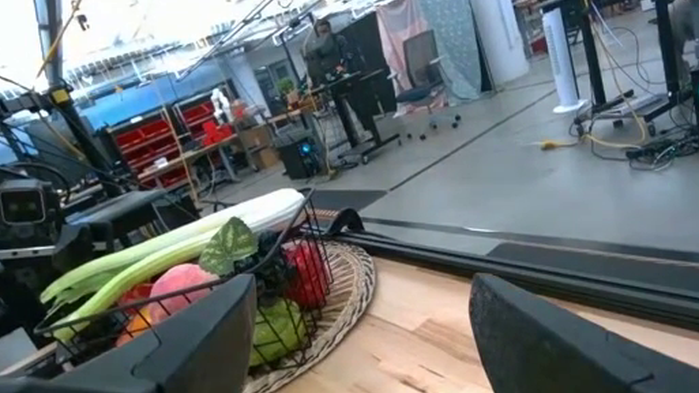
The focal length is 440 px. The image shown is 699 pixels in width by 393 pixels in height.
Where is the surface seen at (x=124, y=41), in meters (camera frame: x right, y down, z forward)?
(-2.718, -1.869, 5.261)

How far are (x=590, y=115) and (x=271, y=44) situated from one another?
4042 millimetres

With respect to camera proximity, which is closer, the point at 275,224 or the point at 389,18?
the point at 275,224

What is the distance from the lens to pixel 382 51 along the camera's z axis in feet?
18.978

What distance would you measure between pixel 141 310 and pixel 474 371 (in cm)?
32.8

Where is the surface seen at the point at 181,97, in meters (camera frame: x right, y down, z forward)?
(-2.168, -1.275, 5.660)

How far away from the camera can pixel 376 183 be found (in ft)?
14.628

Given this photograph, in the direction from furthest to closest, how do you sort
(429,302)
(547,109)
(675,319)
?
(547,109), (429,302), (675,319)

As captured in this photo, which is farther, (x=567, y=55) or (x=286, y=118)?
(x=286, y=118)

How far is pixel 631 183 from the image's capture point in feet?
8.511

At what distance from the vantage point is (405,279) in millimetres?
530

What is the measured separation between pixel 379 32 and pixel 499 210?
12.200 feet

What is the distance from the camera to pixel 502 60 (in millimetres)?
6007

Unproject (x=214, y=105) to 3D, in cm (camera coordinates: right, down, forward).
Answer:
(-175.9, -117.8, 573.1)

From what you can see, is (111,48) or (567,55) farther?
(111,48)

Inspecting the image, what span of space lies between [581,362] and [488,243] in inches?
101.72

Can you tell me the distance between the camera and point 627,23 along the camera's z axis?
14.101ft

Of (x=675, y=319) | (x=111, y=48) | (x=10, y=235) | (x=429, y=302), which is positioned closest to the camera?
(x=675, y=319)

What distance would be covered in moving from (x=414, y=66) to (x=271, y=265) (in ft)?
19.536

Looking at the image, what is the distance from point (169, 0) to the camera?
5411 millimetres

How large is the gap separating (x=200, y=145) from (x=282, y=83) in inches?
52.71

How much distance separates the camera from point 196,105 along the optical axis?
567.1cm

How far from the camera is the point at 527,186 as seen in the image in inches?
121.85
